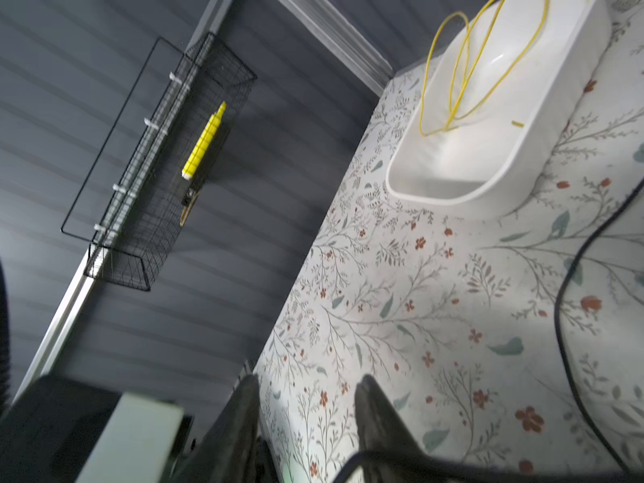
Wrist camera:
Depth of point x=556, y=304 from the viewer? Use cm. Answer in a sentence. Point x=556, y=304 sits 22.7 centimeters from the camera.
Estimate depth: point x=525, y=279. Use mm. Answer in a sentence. Point x=525, y=279 has a depth from the camera of 254 millimeters.
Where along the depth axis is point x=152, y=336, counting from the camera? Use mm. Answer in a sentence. Point x=152, y=336 sits 564 millimeters from the camera.
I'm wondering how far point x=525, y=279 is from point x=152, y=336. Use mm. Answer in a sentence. Measured point to point, point x=152, y=336 and point x=525, y=279 are 647 millimeters apart.
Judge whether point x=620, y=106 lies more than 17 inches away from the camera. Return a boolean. false
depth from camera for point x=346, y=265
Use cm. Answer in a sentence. Point x=346, y=265 appears at a camera distance of 47.9 centimeters.
